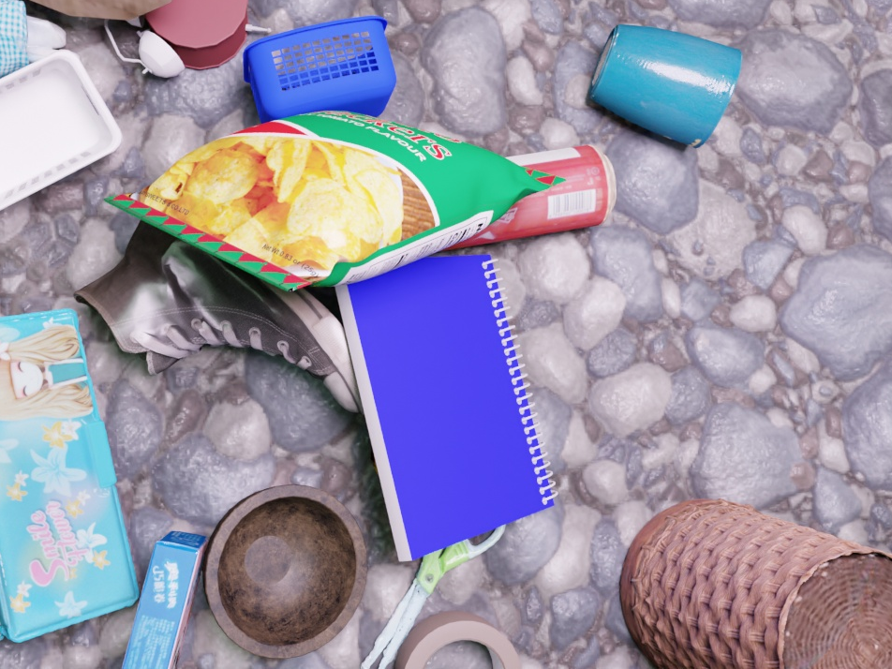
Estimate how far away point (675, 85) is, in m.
0.691
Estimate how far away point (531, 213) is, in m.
0.664
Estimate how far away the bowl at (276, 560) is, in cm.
63.7
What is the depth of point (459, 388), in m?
0.638
